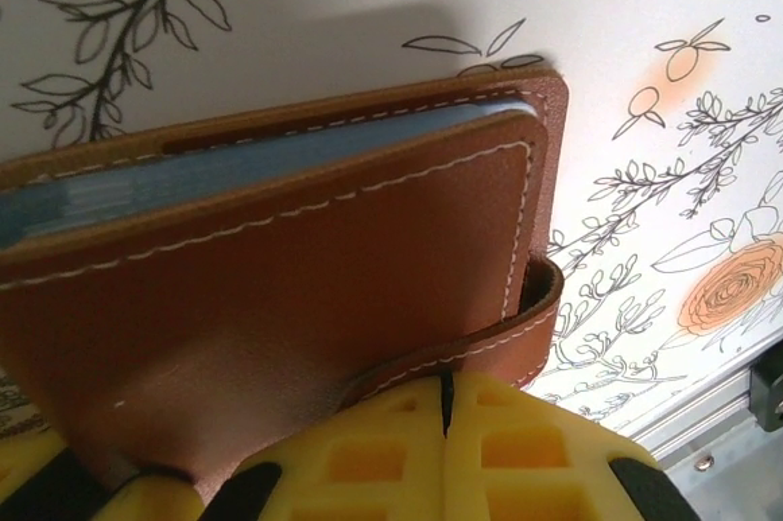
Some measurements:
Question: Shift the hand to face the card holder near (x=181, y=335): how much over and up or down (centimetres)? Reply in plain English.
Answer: The sideways and vertical offset from the gripper's axis to the card holder is 3.1 centimeters to the left and 3.2 centimeters up.

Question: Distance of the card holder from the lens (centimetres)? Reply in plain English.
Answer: Looking through the camera, the card holder is about 6.1 centimeters away.

